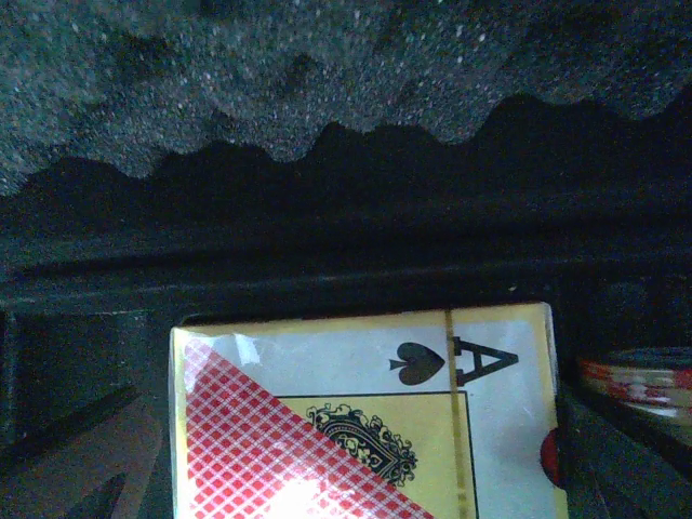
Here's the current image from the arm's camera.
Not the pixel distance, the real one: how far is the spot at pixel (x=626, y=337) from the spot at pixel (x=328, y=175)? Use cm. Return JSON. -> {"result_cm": 7.3}
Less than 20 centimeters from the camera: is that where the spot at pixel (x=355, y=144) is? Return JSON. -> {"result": true}
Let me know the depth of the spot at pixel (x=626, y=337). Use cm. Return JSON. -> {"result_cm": 9.1}
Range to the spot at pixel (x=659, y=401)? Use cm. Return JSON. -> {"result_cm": 7.7}
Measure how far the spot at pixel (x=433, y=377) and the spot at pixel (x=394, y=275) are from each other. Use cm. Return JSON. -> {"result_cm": 2.5}
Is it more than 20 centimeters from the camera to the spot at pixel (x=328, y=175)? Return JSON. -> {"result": false}
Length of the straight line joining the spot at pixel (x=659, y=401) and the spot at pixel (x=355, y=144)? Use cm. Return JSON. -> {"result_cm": 7.6}
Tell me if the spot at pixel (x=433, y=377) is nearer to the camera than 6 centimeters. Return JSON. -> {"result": false}
